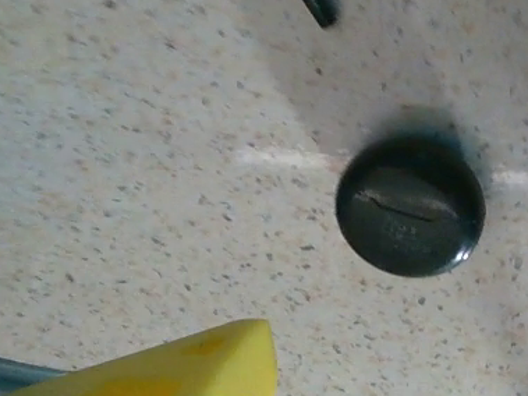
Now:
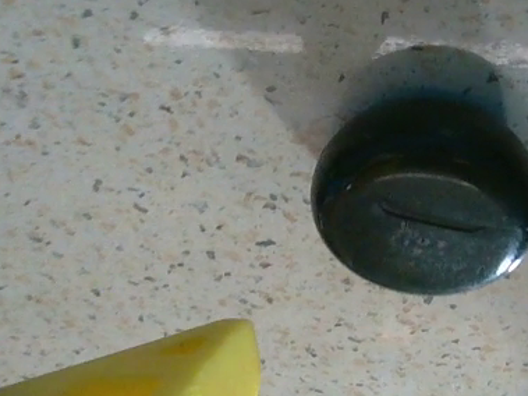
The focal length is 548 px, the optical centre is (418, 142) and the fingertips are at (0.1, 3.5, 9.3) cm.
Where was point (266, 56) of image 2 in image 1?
[314, 110]
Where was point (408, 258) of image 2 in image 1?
[393, 241]
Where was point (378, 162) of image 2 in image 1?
[376, 172]
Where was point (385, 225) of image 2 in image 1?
[378, 215]
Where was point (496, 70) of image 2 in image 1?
[453, 121]
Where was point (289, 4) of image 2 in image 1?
[328, 79]
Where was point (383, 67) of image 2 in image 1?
[384, 118]
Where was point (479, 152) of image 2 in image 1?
[437, 168]
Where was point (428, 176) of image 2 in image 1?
[404, 180]
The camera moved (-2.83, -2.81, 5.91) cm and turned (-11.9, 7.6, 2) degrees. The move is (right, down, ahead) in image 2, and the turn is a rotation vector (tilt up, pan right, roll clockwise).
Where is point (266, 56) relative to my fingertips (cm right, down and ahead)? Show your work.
Match in image 1: (314, 110)
Lens distortion: small
With the camera's turn undone = (314, 110) rotated by (11.9, -7.6, -2) degrees = (228, -5)
Parallax in y = -5 - 56 = -61 px
Pixels from centre = -5 - 142 = -147 px
Depth = (focal length × move down - pixels from centre × move ahead) / parallax = (548 × (-2.81) - (-147) × 5.91) / (-61) = (-1539.88 - (-868.77)) / (-61) = -671.11 / (-61) = 11.0 cm
Right of the camera = (x - centre x) × depth / focal length = (266 - 418) × 11.0 / 548 = -3.1 cm
Down from the camera = (y - centre y) × depth / focal length = (56 - 142) × 11.0 / 548 = -1.7 cm
From the fingertips = (right, down, depth) - fingertips = (-3.1, -1.7, 11.0) - (0.1, 3.5, 9.3) = (-3.2, -5.2, 1.7) cm
Is that point where the fingertips would close? no
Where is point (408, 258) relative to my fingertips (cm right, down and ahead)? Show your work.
Match in image 1: (393, 241)
Lens distortion: small
With the camera's turn undone = (393, 241) rotated by (11.9, -7.6, -2) degrees = (322, 129)
Parallax in y = 129 - 258 = -129 px
Pixels from centre = 129 - 142 = -13 px
Depth = (focal length × move down - pixels from centre × move ahead) / parallax = (548 × (-2.81) - (-13) × 5.91) / (-129) = (-1539.88 - (-76.83)) / (-129) = -1463.05 / (-129) = 11.3 cm
Right of the camera = (x - centre x) × depth / focal length = (408 - 418) × 11.3 / 548 = -0.2 cm
Down from the camera = (y - centre y) × depth / focal length = (258 - 142) × 11.3 / 548 = 2.4 cm
From the fingertips = (right, down, depth) - fingertips = (-0.2, 2.4, 11.3) - (0.1, 3.5, 9.3) = (-0.3, -1.1, 2.0) cm
Is that point where the fingertips would close? no
